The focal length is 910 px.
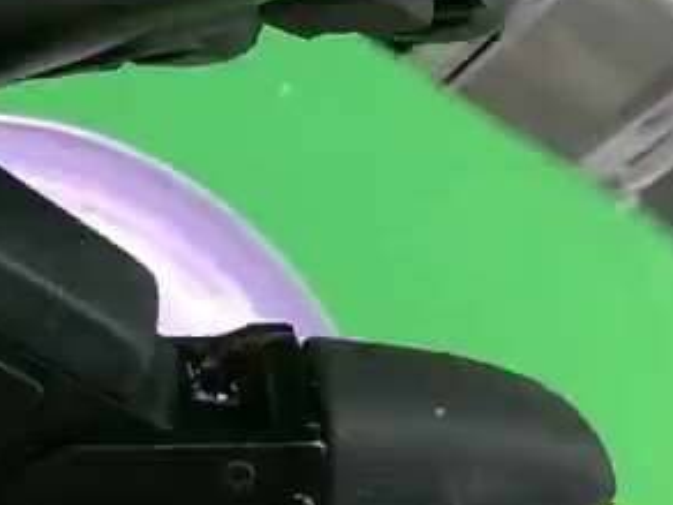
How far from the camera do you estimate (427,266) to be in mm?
440

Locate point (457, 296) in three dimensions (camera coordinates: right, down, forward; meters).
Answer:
(0.058, 0.021, 0.441)

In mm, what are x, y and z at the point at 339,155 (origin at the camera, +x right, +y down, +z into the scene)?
(2, -48, 449)

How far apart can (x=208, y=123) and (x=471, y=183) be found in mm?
186

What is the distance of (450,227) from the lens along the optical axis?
0.477 metres

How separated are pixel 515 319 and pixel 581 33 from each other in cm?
322.0

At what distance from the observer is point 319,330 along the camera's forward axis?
32.6 centimetres

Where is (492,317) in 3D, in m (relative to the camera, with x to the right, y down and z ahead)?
(0.077, 0.032, 0.450)

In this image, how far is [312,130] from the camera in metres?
0.446

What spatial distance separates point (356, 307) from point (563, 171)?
298 millimetres

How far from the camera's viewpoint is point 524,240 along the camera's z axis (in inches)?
20.60

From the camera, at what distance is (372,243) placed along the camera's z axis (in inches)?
16.55

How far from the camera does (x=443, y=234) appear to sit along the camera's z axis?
1.537 feet

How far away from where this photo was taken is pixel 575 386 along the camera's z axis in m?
0.462

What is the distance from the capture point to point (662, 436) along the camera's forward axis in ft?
1.610
